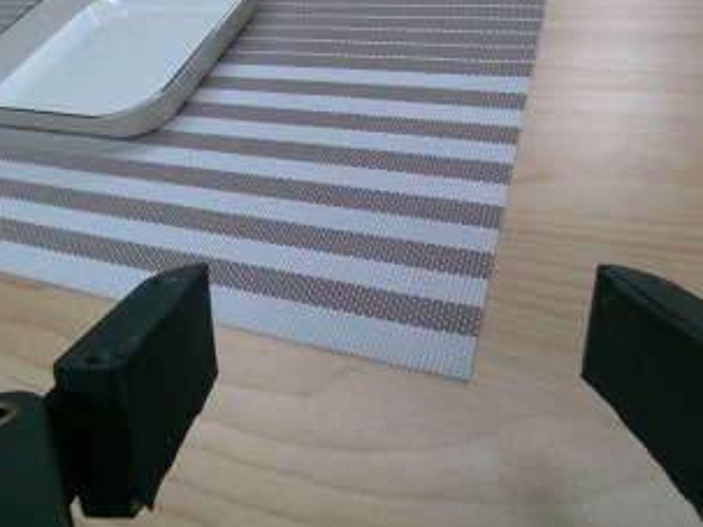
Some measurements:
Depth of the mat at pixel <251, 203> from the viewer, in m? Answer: I'd estimate 0.213 m.
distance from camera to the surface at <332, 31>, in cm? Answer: Close to 28.1 cm.
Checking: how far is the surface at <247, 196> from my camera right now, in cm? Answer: Roughly 21.6 cm from the viewpoint.
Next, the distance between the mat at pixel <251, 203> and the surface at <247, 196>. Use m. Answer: roughly 0.005 m
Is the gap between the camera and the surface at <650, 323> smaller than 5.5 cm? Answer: Nope.
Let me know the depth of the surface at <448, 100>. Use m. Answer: 0.229 m.
